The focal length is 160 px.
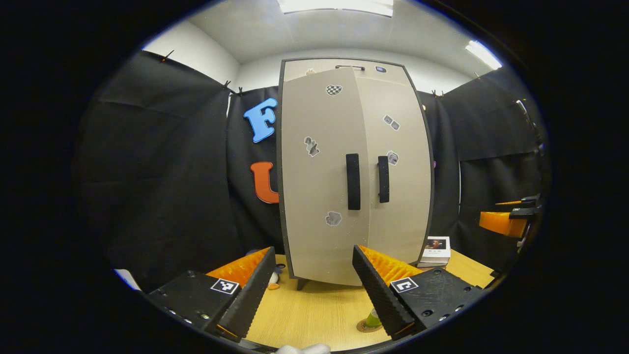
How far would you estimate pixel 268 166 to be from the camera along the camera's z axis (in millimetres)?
1049

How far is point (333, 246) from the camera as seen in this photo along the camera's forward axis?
1.308ft

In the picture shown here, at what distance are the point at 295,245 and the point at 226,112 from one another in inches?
44.95

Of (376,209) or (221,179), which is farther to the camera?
(221,179)

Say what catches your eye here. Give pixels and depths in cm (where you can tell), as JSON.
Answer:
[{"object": "beige two-door cabinet", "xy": [344, 172], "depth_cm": 38.1}, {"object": "round coaster", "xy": [362, 327]}, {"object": "wooden table", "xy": [314, 310]}, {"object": "small white book", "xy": [436, 251], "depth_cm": 48.0}]

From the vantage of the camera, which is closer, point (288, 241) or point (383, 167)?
point (383, 167)

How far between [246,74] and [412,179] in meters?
2.068

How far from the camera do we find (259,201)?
1051mm

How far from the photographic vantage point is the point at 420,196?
40.8 centimetres

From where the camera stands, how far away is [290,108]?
1.400ft

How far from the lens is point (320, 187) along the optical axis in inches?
15.91

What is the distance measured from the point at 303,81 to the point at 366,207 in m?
0.464

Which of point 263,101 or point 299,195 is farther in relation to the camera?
point 263,101

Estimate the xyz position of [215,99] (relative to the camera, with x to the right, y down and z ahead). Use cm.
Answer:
(-69.2, -64.7, 82.3)

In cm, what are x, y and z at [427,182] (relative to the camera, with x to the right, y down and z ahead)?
(36.4, 1.1, 40.7)

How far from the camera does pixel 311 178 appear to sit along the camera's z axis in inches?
16.22

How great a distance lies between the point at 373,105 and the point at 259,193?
0.937 metres

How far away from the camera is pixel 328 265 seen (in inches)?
16.09
